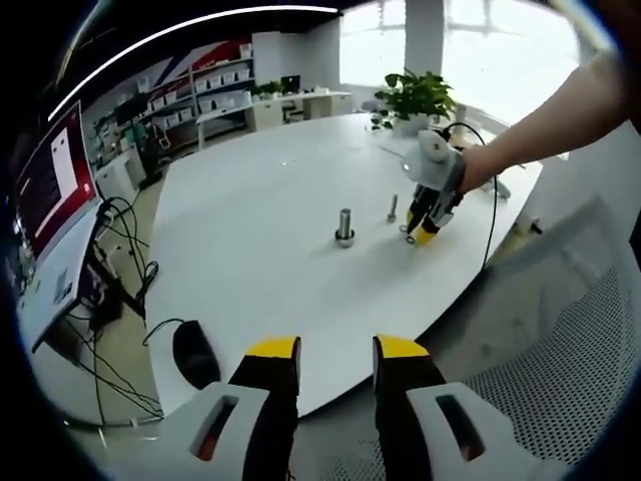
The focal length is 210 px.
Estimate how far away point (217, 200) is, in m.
0.51
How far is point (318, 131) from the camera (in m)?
0.93
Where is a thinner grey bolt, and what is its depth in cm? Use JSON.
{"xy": [393, 206], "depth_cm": 40.6}
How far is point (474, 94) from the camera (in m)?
1.61
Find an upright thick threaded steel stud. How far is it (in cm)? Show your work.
Pixel: (345, 227)
Opposite edges: (344, 208), (344, 247)
Size in pixels = 247 - 208 = 39 px
Real size ≈ 6.8 cm
Depth = focal length * real size / size in pixels = 210 * 6.8 / 39 = 36.6 cm
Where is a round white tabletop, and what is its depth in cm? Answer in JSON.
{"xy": [249, 241], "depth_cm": 39.4}
